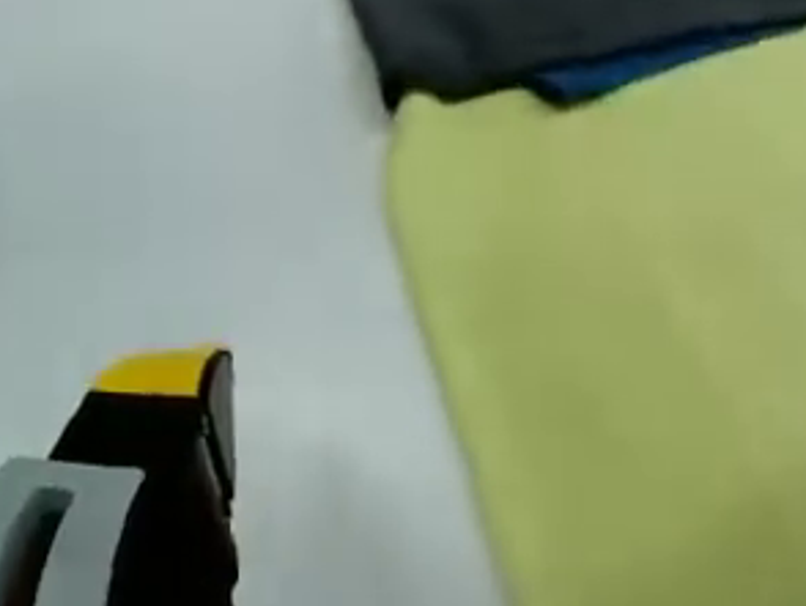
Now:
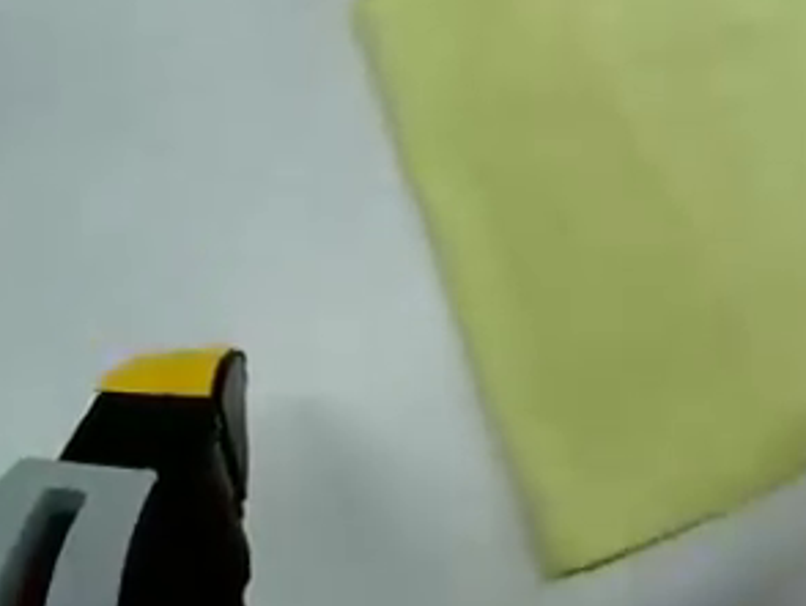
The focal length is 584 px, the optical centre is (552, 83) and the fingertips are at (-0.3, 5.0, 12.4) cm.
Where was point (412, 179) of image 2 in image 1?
[438, 371]
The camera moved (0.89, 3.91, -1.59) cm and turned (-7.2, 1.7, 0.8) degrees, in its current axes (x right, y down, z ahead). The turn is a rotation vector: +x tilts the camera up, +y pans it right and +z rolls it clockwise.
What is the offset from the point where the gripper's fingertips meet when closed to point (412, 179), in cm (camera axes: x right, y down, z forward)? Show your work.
In image 1: (438, 371)
Lens distortion: too large to triangulate
Depth by eye ≈ 17.4 cm
Right of the camera = (x − centre x) × depth / focal length = (412 − 552) × 17.4 / 584 = -4.2 cm
Down from the camera = (y − centre y) × depth / focal length = (179 − 83) × 17.4 / 584 = 2.9 cm
From the fingertips = (right, down, depth) − fingertips = (-4.2, 2.9, 17.4) − (-0.3, 5.0, 12.4) = (-3.9, -2.1, 5.0) cm
Between the fingers? no
